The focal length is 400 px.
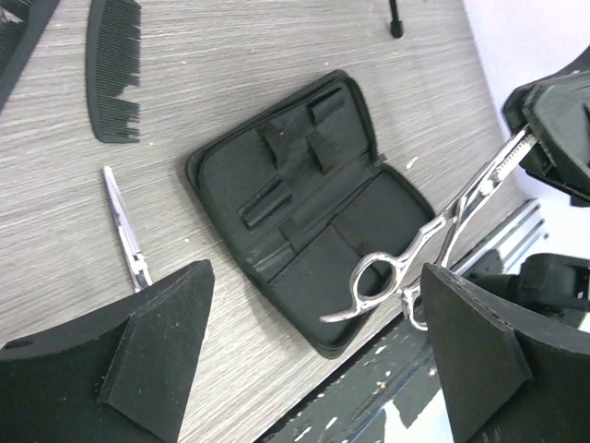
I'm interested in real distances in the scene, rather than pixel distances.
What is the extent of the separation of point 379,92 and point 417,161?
101 millimetres

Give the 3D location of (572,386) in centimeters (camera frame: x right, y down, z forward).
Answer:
(4.3, 2.5, 5.8)

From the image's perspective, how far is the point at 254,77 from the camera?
37.5 centimetres

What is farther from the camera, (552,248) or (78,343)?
(552,248)

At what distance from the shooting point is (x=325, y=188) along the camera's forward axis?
39.8cm

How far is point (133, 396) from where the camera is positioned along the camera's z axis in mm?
90

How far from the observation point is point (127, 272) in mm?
289

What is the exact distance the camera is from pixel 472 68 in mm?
633

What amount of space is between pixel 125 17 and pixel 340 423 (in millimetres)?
396

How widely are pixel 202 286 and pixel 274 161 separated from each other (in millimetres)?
231

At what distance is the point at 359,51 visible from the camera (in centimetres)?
47.0

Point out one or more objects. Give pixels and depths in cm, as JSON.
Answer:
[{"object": "open black case", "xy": [300, 198], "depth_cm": 37.9}]

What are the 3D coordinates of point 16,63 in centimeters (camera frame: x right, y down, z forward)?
(-17.7, -10.1, 26.5)

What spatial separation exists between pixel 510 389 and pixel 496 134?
2.223 ft

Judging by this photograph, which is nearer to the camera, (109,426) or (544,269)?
(109,426)

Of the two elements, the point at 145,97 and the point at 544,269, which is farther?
the point at 544,269

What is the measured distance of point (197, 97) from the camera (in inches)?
13.32

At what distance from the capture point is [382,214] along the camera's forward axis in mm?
426
